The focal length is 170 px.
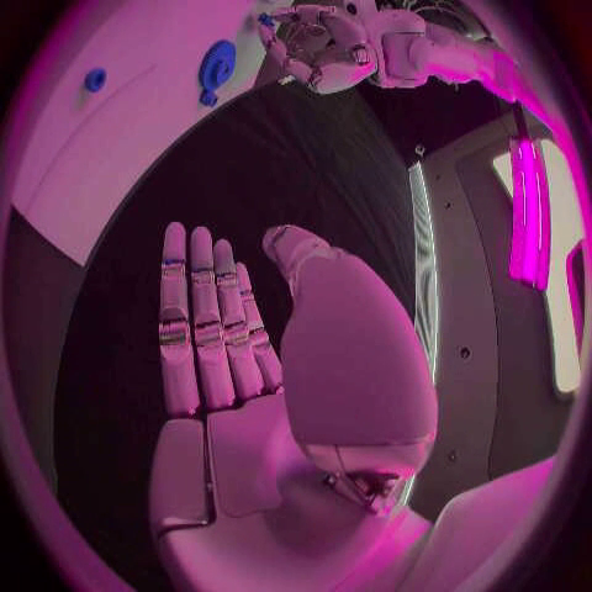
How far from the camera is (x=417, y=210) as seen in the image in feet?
5.722

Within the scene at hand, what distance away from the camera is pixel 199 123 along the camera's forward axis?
183 mm

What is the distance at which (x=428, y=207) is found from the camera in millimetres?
1625
